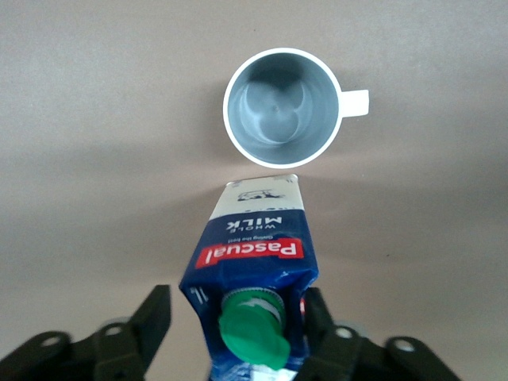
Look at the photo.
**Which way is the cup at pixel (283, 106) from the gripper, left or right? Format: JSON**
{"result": "right"}

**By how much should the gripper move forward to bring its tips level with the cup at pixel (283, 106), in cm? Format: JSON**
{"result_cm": 15.0}

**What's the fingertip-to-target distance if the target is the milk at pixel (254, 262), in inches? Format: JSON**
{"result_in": 1.6}

